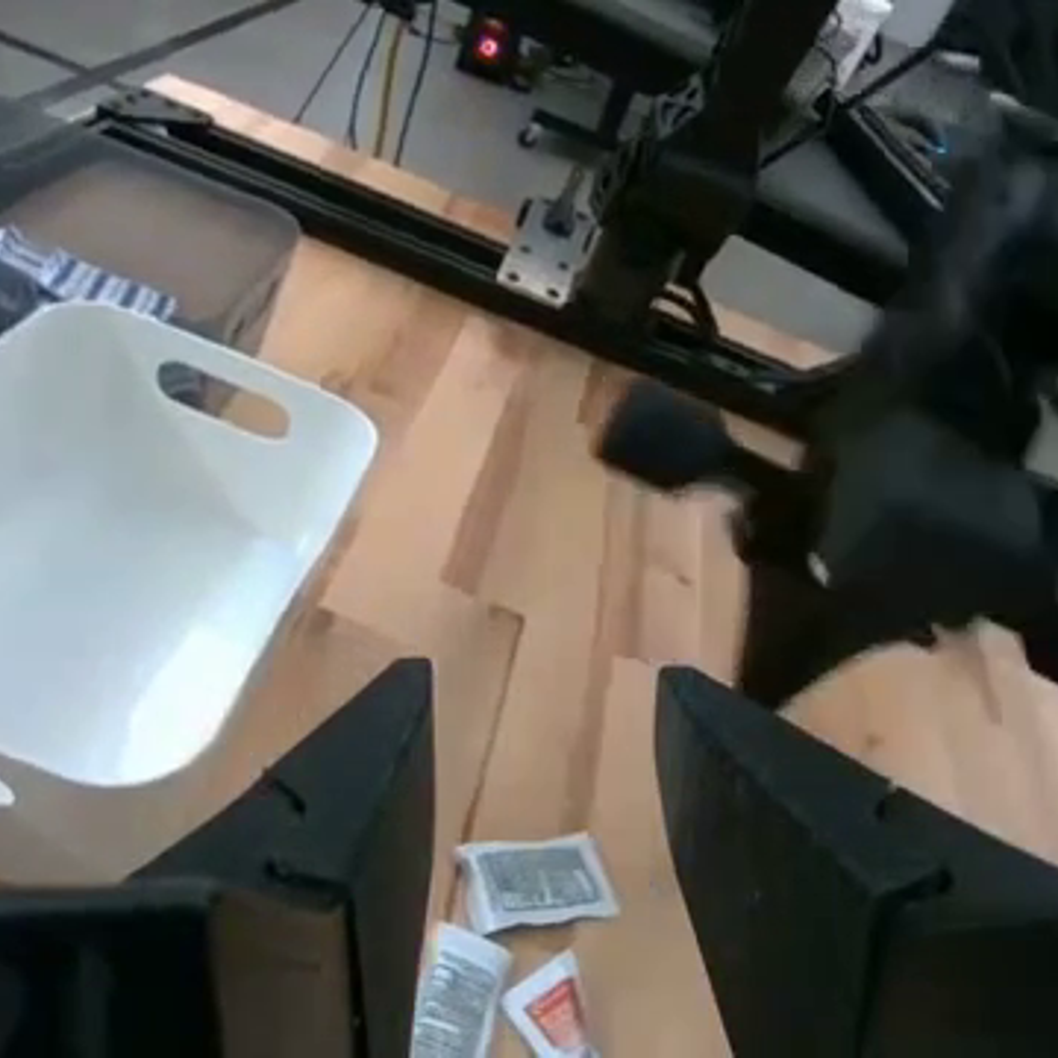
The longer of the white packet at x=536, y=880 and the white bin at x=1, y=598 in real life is the white bin.
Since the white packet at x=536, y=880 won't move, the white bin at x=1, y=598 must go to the right in the image to meet it.
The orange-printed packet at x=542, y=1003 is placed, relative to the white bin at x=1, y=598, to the right in this shot.
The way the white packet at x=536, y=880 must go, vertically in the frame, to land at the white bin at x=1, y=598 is up.
